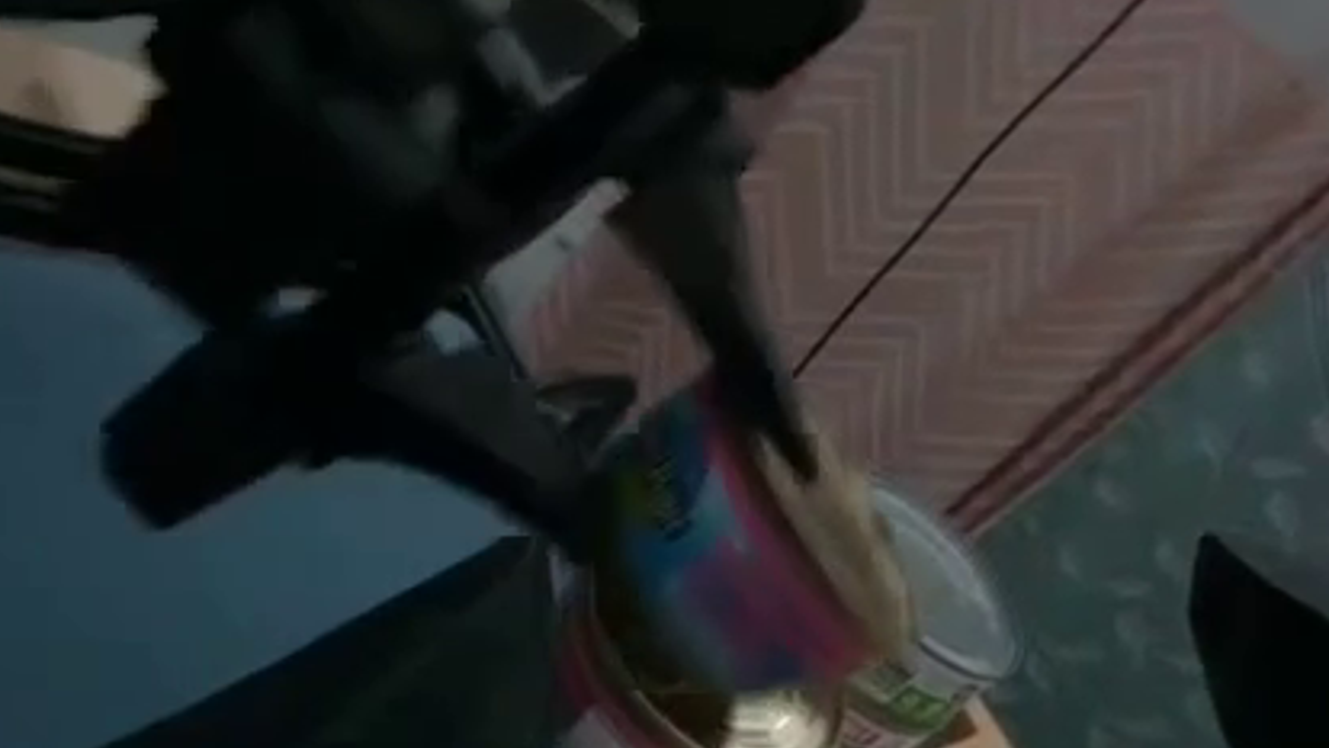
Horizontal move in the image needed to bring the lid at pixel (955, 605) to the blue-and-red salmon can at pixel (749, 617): left.
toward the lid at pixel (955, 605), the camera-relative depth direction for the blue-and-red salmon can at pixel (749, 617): farther
